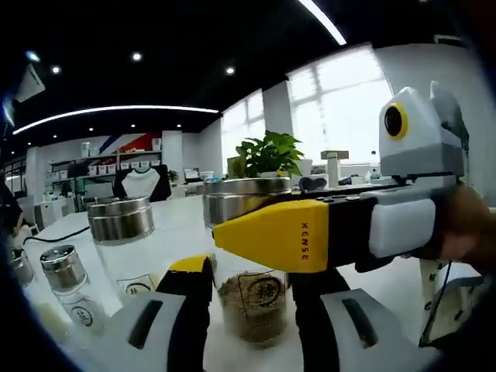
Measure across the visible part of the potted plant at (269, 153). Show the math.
True size ≈ 38.3 cm
Opposite edges: (238, 154), (302, 152)
Size in the image = √((302 - 238)² + (154 - 152)²) = 64 px
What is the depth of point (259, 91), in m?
3.090
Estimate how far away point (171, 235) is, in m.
0.350
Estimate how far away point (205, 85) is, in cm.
306.7
